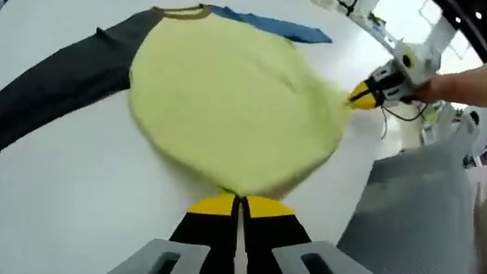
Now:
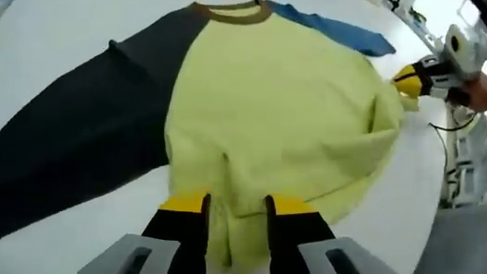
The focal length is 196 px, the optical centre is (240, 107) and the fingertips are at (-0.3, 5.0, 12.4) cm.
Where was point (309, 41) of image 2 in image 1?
[241, 32]
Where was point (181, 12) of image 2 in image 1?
[143, 13]
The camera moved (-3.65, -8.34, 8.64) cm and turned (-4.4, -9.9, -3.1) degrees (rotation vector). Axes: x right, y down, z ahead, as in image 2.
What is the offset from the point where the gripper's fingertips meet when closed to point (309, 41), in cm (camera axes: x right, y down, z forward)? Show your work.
In image 1: (241, 32)
Lens distortion: too large to triangulate
Depth by eye ≈ 27.4 cm
Right of the camera ≈ 10.4 cm
Down from the camera ≈ -10.0 cm
Offset = (right, down, depth) − fingertips = (10.4, -10.0, 27.4) − (-0.3, 5.0, 12.4) = (10.7, -15.0, 15.0) cm
Would closing now pinch that exact spot? no
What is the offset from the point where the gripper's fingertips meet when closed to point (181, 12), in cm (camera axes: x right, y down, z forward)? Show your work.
In image 1: (143, 13)
Lens distortion: too large to triangulate
Depth by eye ≈ 23.4 cm
Right of the camera ≈ -8.1 cm
Down from the camera ≈ -12.8 cm
Offset = (right, down, depth) − fingertips = (-8.1, -12.8, 23.4) − (-0.3, 5.0, 12.4) = (-7.8, -17.8, 11.0) cm
Would closing now pinch that exact spot? no
